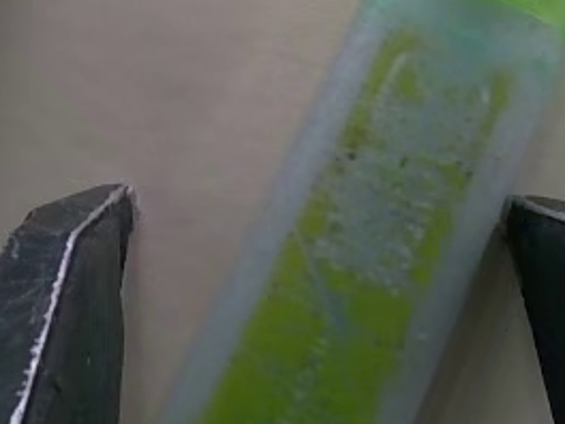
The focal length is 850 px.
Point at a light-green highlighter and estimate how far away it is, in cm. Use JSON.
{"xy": [407, 234], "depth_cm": 9.3}
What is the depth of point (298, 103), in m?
0.111
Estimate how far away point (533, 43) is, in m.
0.100
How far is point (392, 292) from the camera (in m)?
0.091
